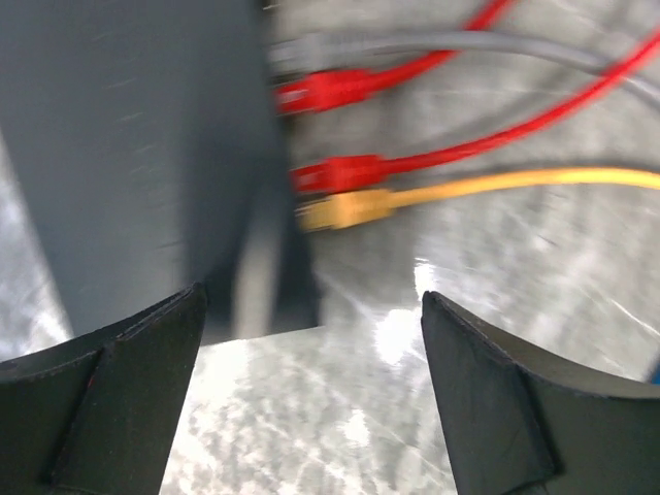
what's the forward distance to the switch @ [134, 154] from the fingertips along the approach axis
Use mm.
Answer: 34 millimetres in the pointing direction.
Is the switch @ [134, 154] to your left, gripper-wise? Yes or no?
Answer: yes
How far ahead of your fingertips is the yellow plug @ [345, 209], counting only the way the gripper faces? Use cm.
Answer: I'd say 2.5 centimetres.
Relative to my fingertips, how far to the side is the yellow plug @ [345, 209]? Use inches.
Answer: Just about 0.5 inches right.
